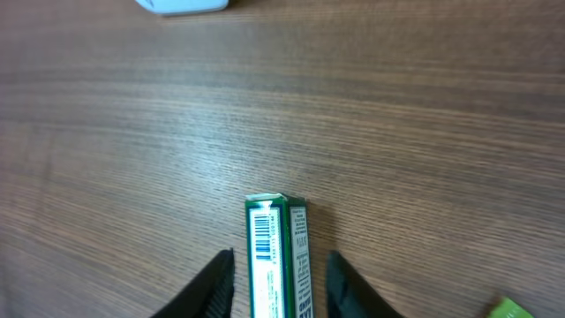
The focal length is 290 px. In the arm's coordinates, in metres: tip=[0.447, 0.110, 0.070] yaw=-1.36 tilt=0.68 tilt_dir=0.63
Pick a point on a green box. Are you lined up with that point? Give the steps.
Green box: at (275, 211)
Where the gripper would land, going straight down: (322, 241)
Error right in the picture ≈ -0.018 m
Error up in the picture ≈ 0.017 m
Picture right, in the arm's axes = (cos(yaw), sin(yaw)) = (cos(-1.36), sin(-1.36)) = (0.209, -0.978)
Picture up, in the arm's axes = (-sin(yaw), cos(yaw)) = (0.978, 0.209)
Move = error right × picture right + error up × picture up = -0.018 × (0.209, -0.978) + 0.017 × (0.978, 0.209) = (0.013, 0.021) m
Goal = tip + move = (0.447, 0.110) + (0.013, 0.021) = (0.460, 0.131) m
Length of the move = √(0.013² + 0.021²) = 0.025 m
Lined up (within 0.02 m)? 0.025 ≥ 0.02, so no
